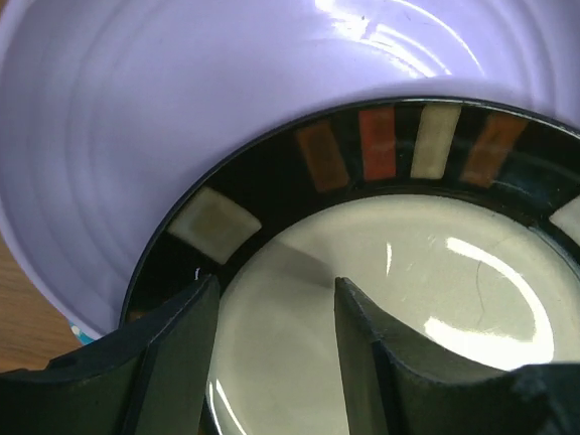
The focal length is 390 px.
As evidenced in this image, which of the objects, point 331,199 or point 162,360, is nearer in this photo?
point 162,360

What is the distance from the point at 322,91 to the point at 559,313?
13.0 centimetres

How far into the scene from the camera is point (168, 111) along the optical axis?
0.14m

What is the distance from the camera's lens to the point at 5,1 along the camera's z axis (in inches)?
5.35

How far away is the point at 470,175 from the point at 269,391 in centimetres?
12.0

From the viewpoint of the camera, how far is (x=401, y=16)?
0.14 meters

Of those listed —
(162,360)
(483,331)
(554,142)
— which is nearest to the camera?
(162,360)

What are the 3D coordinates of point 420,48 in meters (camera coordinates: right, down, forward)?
(0.048, -0.062, 0.144)

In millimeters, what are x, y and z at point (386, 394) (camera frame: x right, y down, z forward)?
(16, 30, 66)

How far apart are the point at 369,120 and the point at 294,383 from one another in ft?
0.37

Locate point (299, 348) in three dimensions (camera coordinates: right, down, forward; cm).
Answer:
(0.4, 5.6, 16.6)

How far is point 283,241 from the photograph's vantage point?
15.3 cm

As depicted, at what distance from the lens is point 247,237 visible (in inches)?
5.89

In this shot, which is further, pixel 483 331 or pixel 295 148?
pixel 483 331

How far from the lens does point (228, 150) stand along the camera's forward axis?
0.15 m

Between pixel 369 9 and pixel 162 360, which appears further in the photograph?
pixel 369 9

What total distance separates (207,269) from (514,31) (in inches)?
5.55

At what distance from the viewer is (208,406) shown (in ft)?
0.54

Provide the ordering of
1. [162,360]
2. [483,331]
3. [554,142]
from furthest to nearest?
[483,331], [554,142], [162,360]

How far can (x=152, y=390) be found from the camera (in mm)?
77

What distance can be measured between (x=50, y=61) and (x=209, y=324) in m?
0.09

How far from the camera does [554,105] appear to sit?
14.2 cm

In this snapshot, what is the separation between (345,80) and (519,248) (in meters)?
0.09
